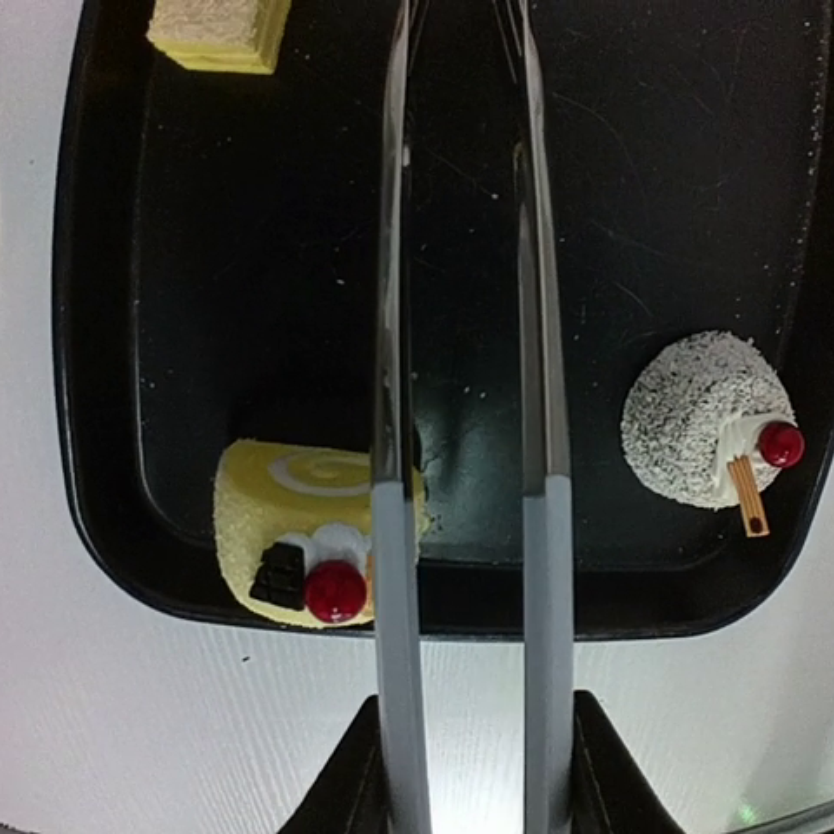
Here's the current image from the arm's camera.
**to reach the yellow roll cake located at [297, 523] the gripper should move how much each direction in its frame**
Should be 4.3 cm to the left, 0.6 cm up and 5.0 cm forward.

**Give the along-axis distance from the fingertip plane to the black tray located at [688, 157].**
Approx. 12.1 cm.

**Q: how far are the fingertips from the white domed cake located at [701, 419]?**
Looks like 10.5 cm.

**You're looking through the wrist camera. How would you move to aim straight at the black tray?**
6.5 cm to the right and 8.7 cm up to line up with the black tray.

